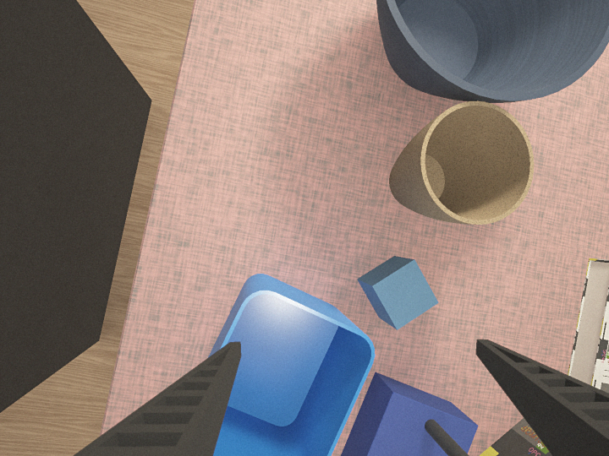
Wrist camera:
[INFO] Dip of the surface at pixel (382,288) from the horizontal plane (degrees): 0°
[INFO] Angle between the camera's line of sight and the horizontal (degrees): 81°
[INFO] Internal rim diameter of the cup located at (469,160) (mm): 72 millimetres
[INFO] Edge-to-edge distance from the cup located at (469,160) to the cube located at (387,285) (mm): 33 millimetres
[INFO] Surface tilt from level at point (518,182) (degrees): 88°
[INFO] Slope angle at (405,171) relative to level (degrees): 83°
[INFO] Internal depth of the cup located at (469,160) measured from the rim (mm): 79 millimetres
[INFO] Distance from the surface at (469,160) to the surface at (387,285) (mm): 117 millimetres
